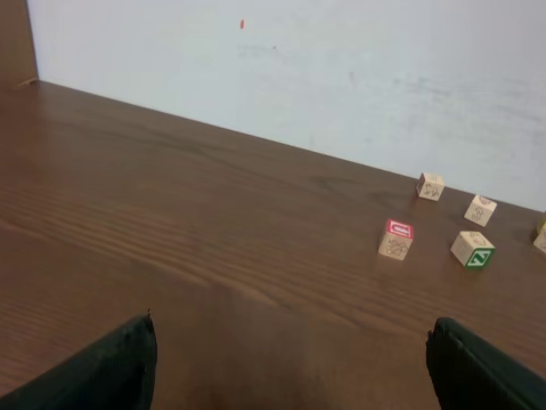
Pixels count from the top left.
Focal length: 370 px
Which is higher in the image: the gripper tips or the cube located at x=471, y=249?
the cube located at x=471, y=249
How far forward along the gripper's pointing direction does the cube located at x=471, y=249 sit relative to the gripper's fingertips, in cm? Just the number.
28.4
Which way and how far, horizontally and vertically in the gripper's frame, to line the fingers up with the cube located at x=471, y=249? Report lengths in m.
right: 0.202 / down: 0.158
